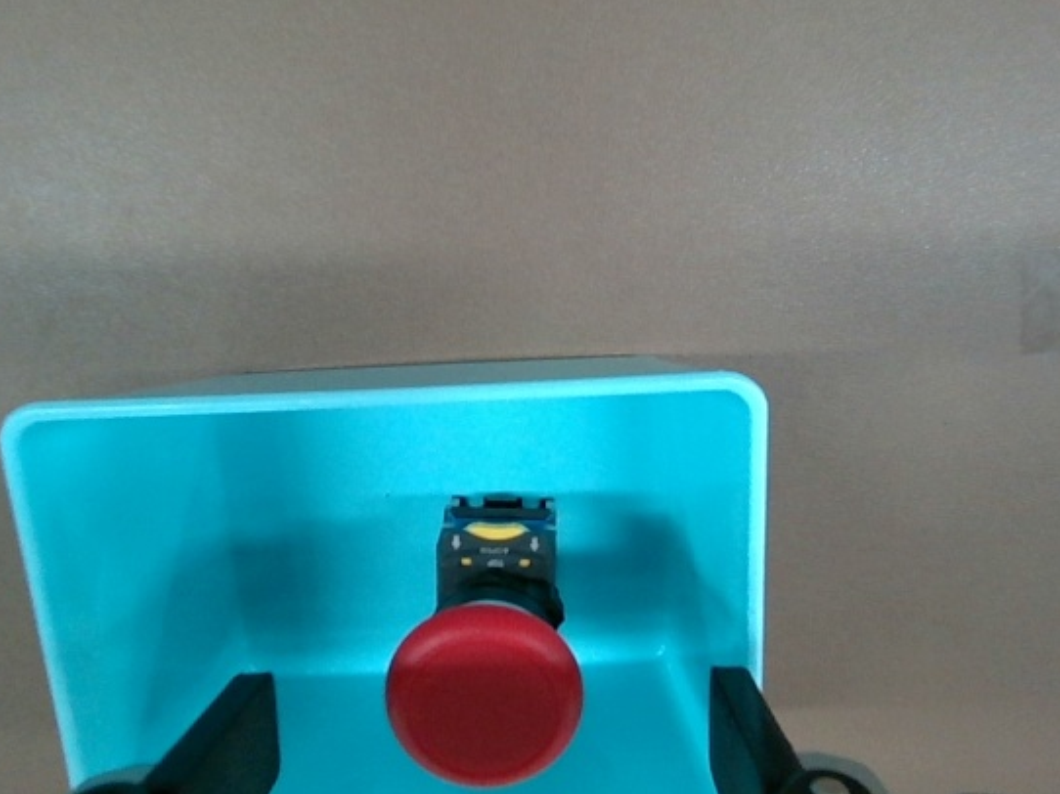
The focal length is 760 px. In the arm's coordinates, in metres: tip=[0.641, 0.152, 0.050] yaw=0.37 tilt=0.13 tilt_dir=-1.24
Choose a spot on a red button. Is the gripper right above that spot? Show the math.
Red button: at (484, 691)
Going straight down, the gripper lands at: (496, 690)
Error right in the image ≈ 0.000 m
Error up in the image ≈ 0.013 m
Image right, in the arm's axes = (cos(yaw), sin(yaw)) = (cos(0.37), sin(0.37)) = (0.932, 0.362)
Image up, in the arm's axes = (-sin(yaw), cos(yaw)) = (-0.362, 0.932)
Move = error right × image right + error up × image up = 0.000 × (0.932, 0.362) + 0.013 × (-0.362, 0.932) = (-0.005, 0.012) m
New position = tip + move = (0.641, 0.152) + (-0.005, 0.012) = (0.636, 0.164) m
Distance to move = √((-0.005)² + 0.012²) = 0.013 m
Lined up (within 0.02 m)? 0.013 < 0.02, so yes
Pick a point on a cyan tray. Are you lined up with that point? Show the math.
Cyan tray: at (382, 435)
Going straight down, the gripper lands at: (496, 690)
Error right in the image ≈ -0.034 m
Error up in the image ≈ 0.043 m
Image right, in the arm's axes = (cos(yaw), sin(yaw)) = (cos(0.37), sin(0.37)) = (0.932, 0.362)
Image up, in the arm's axes = (-sin(yaw), cos(yaw)) = (-0.362, 0.932)
Move = error right × image right + error up × image up = -0.034 × (0.932, 0.362) + 0.043 × (-0.362, 0.932) = (-0.047, 0.028) m
New position = tip + move = (0.641, 0.152) + (-0.047, 0.028) = (0.594, 0.180) m
Distance to move = √((-0.047)² + 0.028²) = 0.055 m
Lined up (within 0.02 m)? 0.055 ≥ 0.02, so no
